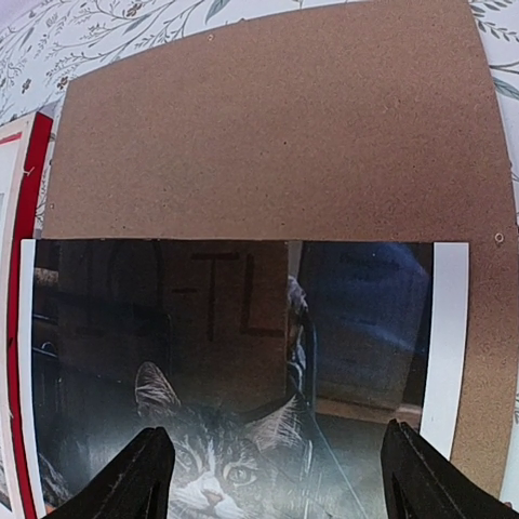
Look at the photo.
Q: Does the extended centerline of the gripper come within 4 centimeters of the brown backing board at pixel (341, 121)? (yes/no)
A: No
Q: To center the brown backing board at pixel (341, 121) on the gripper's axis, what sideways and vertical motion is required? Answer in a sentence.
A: Aligning the claw with the brown backing board at pixel (341, 121) in the gripper's frame takes 3.5 centimeters right and 7.4 centimeters up.
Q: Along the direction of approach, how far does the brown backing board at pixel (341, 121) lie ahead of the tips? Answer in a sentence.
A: Along where the gripper points, the separation between its tips and the brown backing board at pixel (341, 121) is 12.7 centimeters.
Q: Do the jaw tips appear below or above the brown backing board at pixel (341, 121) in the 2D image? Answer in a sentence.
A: In the 2D image, the jaw tips are below the brown backing board at pixel (341, 121).
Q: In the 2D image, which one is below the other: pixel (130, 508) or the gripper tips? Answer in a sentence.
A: In the 2D image, pixel (130, 508) is below the gripper tips.
